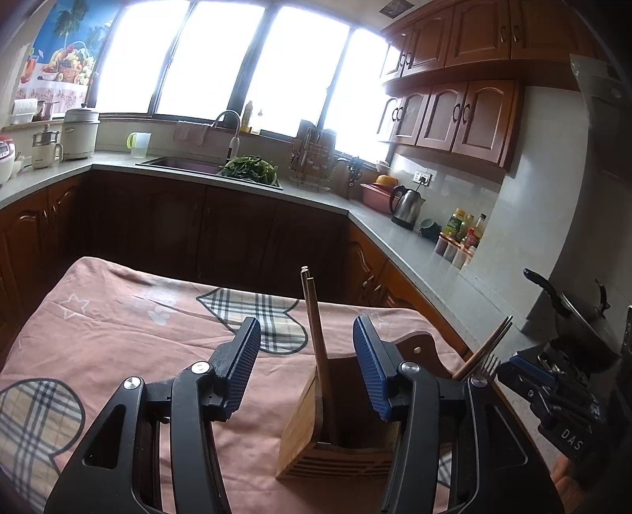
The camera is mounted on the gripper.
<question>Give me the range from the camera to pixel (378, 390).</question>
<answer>8 cm</answer>
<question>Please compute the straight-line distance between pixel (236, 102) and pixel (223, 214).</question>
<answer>101 cm</answer>
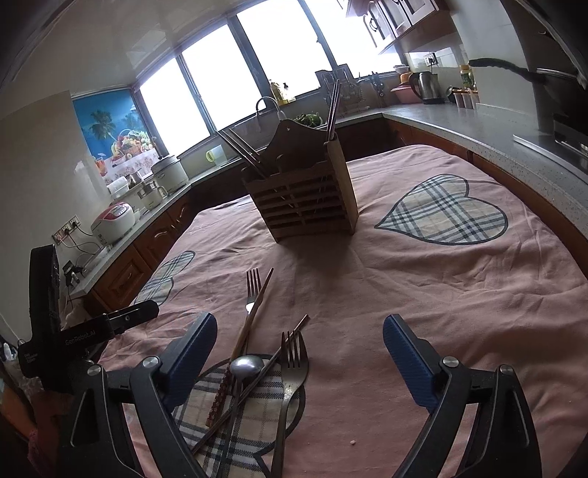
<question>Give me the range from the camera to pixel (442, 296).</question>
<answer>18 cm</answer>
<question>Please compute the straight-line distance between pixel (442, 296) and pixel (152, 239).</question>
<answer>140 cm</answer>
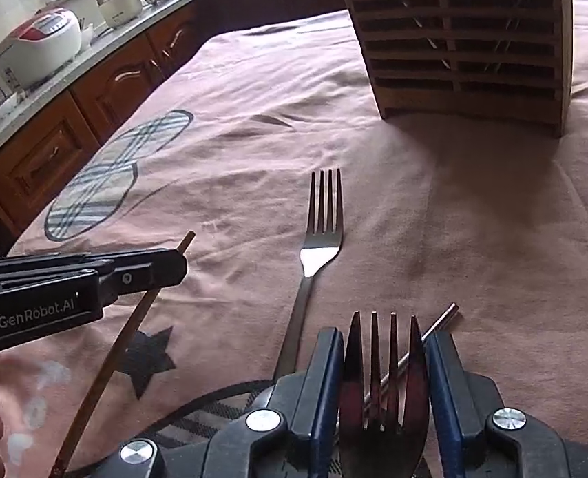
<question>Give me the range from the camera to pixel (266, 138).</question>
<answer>35 cm</answer>
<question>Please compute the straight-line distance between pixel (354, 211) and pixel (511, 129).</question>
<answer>12 cm</answer>
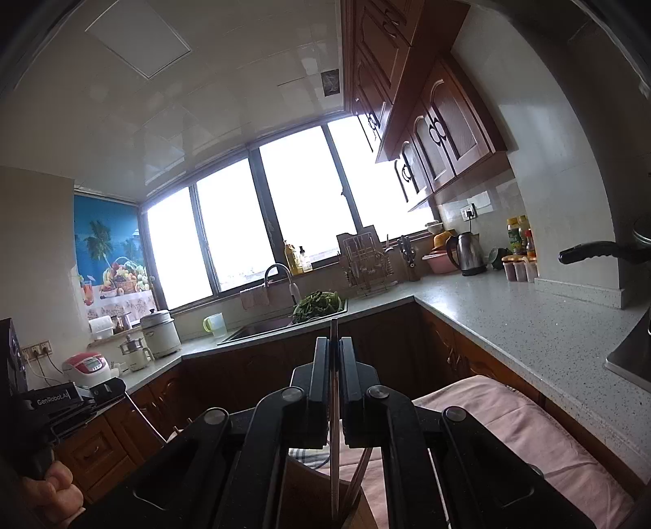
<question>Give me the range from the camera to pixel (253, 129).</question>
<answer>174 cm</answer>
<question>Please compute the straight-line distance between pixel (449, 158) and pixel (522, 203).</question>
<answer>39 cm</answer>
